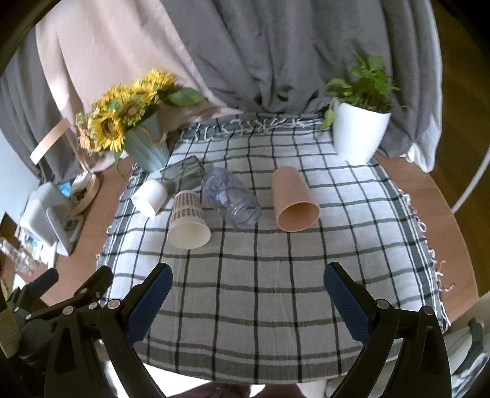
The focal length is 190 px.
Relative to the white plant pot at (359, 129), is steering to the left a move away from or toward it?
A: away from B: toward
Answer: A
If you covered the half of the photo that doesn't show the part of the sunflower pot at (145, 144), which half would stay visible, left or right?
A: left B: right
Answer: A
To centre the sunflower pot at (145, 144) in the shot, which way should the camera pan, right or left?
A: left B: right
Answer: A
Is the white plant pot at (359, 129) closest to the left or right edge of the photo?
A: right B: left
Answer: A
